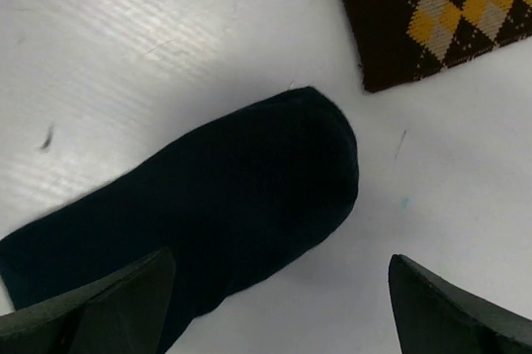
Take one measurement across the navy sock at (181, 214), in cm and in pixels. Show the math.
Actual span ≈ 7.8 cm
Edge pixels: (150, 159), (227, 295)
Span in pixels = √((227 - 150)² + (295 - 159)²) = 156 px
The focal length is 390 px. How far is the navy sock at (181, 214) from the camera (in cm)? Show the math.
Depth = focal length · actual span / span in pixels = 390 · 7.8 / 156 = 19.5 cm
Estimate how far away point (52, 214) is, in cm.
16.8
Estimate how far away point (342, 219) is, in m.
0.198
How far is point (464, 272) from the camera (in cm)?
23.3
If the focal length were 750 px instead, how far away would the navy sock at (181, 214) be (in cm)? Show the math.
Depth = focal length · actual span / span in pixels = 750 · 7.8 / 156 = 37.5 cm
